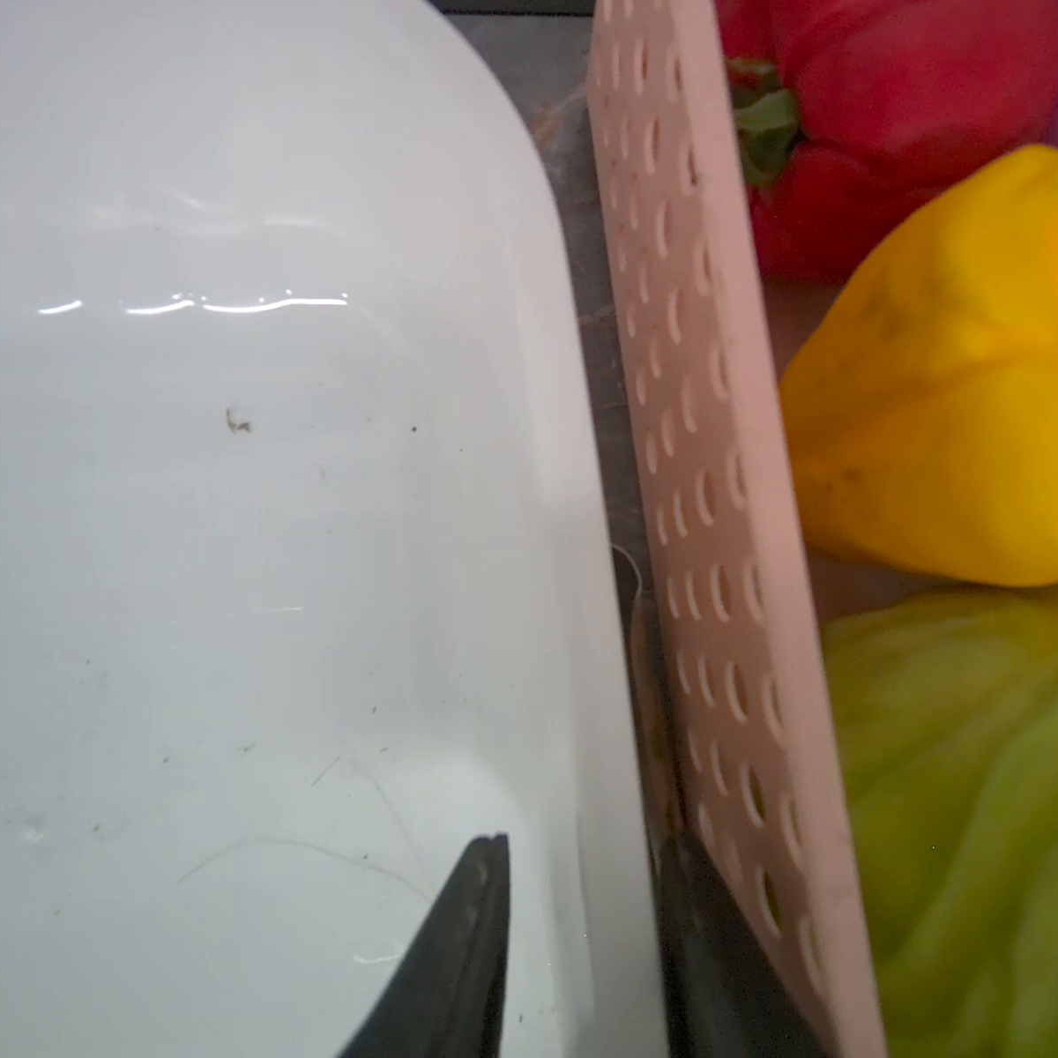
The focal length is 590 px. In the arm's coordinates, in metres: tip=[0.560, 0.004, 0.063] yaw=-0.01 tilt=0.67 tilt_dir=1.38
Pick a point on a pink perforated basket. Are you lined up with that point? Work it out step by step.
Pink perforated basket: at (733, 578)
Spot straight below the gripper: (586, 863)
Error right in the image ≈ 0.016 m
Error up in the image ≈ 0.040 m
Image right, in the arm's axes = (cos(yaw), sin(yaw)) = (cos(-0.01), sin(-0.01)) = (1.000, -0.010)
Image up, in the arm's axes = (-sin(yaw), cos(yaw)) = (0.010, 1.000)
Move = error right × image right + error up × image up = 0.016 × (1.000, -0.010) + 0.040 × (0.010, 1.000) = (0.016, 0.040) m
New position = tip + move = (0.560, 0.004) + (0.016, 0.040) = (0.576, 0.044) m
Distance to move = √(0.016² + 0.040²) = 0.043 m
Lined up (within 0.02 m)? 0.043 ≥ 0.02, so no
